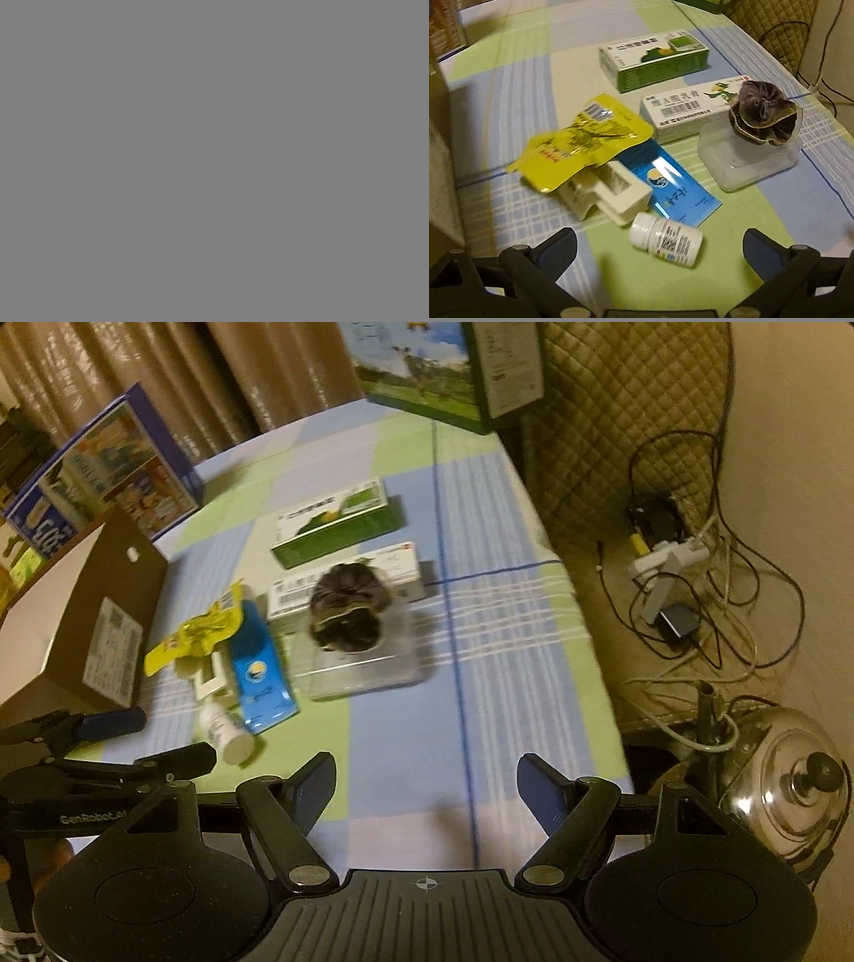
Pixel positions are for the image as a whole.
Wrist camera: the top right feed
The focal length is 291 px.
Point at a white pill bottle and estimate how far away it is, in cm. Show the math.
Pixel: (666, 239)
Edge pixels: (630, 228), (699, 251)
Apparent size = √((699 − 630)² + (251 − 228)²) = 73 px
Real size ≈ 4.9 cm
Distance from the camera = focal length × real size / apparent size = 291 × 4.9 / 73 = 19.5 cm
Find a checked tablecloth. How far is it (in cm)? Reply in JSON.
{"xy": [521, 44], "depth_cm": 35.9}
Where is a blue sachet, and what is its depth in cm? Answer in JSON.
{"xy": [674, 193], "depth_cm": 23.0}
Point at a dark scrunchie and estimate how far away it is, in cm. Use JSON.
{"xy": [763, 117], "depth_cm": 21.7}
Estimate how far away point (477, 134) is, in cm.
25.6
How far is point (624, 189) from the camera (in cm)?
21.1
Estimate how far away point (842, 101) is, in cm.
74.8
